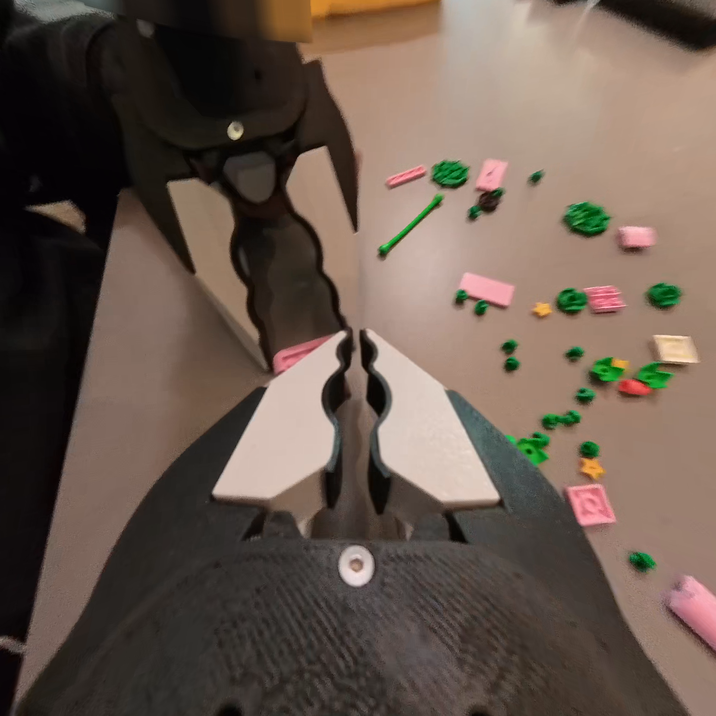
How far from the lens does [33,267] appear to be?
195 millimetres

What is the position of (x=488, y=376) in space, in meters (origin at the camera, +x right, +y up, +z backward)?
(0.075, -0.010, -0.173)

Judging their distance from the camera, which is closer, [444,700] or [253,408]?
[444,700]

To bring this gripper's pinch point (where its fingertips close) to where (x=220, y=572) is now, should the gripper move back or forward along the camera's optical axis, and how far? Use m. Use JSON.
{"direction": "back", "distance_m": 0.104}

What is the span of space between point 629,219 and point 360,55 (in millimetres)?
311

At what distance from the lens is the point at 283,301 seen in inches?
8.01

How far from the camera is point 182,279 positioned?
217 millimetres

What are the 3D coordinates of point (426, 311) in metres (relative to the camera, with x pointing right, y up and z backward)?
(0.044, 0.030, -0.193)

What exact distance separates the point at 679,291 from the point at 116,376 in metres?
0.349

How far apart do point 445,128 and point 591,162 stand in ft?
0.391

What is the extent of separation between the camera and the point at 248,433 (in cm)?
7.9

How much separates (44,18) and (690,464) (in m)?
0.518

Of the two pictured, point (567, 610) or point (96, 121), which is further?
point (96, 121)

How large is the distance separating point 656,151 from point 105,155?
444 mm

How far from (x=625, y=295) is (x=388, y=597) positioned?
22.8cm

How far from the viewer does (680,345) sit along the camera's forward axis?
0.555 ft

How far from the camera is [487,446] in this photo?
2.98 inches

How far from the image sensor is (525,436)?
159mm

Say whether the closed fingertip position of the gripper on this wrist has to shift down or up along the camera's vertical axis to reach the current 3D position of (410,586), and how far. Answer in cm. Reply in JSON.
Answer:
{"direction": "down", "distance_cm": 5.0}

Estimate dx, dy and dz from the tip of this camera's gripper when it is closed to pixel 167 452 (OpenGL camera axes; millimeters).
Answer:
(-107, -68, -16)

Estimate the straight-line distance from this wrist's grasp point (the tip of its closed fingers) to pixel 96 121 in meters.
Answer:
0.277

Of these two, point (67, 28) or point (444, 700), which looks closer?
point (444, 700)

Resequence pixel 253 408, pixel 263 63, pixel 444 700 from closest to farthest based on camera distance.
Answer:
pixel 444 700
pixel 253 408
pixel 263 63

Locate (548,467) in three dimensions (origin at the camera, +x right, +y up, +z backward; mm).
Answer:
(97, -56, -153)

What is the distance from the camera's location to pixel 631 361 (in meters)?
0.171

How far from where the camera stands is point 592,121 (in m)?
0.253

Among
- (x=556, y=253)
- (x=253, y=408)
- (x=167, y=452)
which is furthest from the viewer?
(x=556, y=253)
